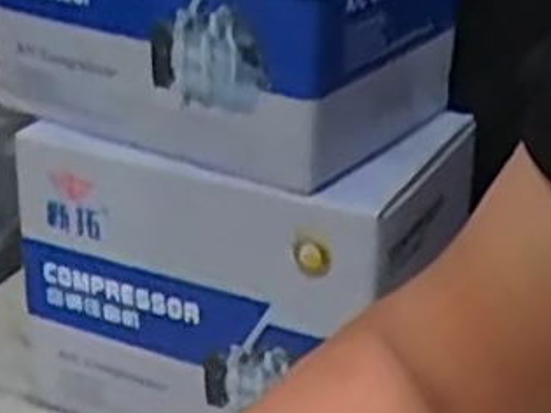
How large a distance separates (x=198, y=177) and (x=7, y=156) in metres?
0.673

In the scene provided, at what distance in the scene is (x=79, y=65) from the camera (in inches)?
30.42

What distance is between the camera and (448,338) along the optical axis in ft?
1.319

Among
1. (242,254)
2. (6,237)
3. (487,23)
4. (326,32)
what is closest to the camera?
(326,32)

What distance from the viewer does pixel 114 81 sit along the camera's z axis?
763 mm

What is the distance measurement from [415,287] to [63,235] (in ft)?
1.428

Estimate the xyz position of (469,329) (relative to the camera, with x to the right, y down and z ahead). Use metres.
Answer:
(0.066, 0.042, 0.398)

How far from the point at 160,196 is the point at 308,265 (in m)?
0.111

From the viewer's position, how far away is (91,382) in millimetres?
846

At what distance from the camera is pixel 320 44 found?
0.674 m

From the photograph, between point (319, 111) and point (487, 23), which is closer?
point (319, 111)

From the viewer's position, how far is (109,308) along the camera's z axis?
2.693 feet

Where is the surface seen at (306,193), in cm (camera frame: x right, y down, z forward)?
(2.0, -0.8, 72.1)

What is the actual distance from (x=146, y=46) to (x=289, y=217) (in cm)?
14.4

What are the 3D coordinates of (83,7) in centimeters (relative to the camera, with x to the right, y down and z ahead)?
(-12.9, -13.3, 76.6)

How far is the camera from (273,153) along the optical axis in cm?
70.8

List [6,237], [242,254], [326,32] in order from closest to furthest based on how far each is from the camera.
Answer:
[326,32] → [242,254] → [6,237]

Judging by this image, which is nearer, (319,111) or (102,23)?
(319,111)

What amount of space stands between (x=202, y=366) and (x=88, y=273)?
0.344 feet

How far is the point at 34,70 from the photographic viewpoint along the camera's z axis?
0.785m

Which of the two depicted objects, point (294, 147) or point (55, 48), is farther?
point (55, 48)

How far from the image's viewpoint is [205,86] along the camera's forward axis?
721 millimetres

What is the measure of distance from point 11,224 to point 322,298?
49.3cm
